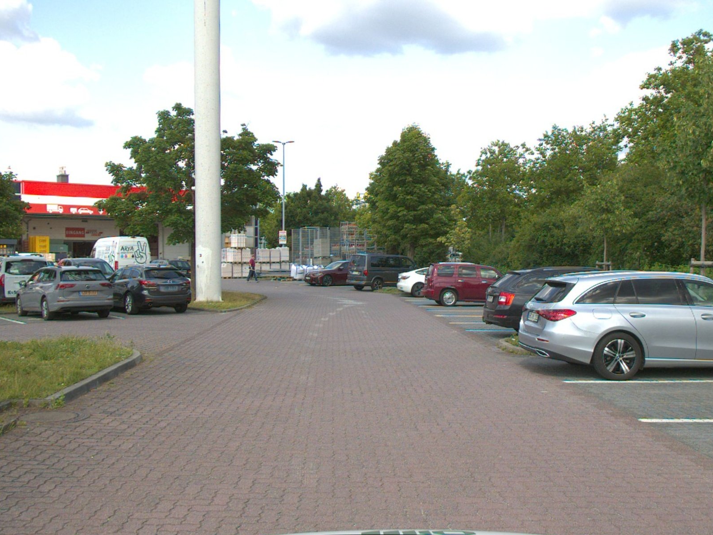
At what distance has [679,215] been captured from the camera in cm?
2750

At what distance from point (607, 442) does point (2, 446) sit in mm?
5135

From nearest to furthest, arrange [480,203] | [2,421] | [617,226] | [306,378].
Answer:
[2,421]
[306,378]
[617,226]
[480,203]

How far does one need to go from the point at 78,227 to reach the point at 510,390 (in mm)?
77143

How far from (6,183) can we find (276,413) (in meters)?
20.2

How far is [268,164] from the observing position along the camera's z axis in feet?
95.9

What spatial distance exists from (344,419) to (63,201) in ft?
255

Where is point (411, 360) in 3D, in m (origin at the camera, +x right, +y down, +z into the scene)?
(0.91, 1.47, 11.89)

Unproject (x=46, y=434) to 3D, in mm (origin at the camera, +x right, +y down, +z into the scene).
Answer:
(-2752, 1408, 6490)

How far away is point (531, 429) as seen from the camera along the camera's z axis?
681 cm

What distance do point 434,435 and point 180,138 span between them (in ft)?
78.1

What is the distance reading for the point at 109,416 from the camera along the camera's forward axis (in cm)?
733

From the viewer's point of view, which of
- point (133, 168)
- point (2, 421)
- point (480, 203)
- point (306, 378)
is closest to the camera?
point (2, 421)

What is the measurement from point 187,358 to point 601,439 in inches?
286

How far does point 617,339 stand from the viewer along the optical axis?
386 inches

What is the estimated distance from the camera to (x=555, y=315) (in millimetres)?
9988

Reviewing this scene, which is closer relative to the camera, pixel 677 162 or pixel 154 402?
pixel 154 402

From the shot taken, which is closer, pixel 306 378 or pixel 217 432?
pixel 217 432

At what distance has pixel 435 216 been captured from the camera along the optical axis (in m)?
45.7

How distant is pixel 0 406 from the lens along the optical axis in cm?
733

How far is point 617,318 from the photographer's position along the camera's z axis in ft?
32.2

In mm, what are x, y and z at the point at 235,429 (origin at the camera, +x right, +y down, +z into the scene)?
(-1146, 1454, 6848)
